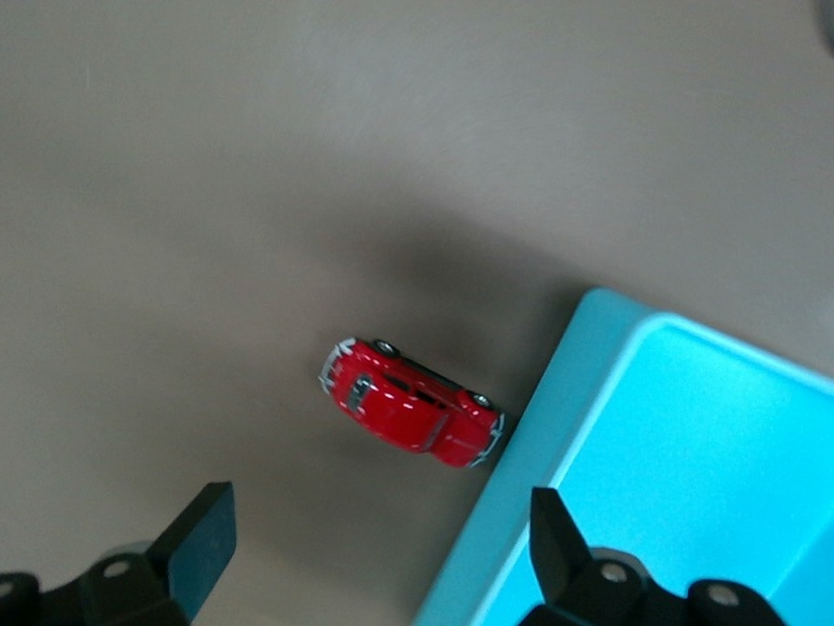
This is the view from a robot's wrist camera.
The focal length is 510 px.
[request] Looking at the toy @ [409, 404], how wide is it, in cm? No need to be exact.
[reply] Something like 5cm.
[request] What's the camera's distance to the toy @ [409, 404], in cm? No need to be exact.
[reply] I'd say 29cm.
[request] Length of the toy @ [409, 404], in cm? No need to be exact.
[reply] Approximately 12cm.
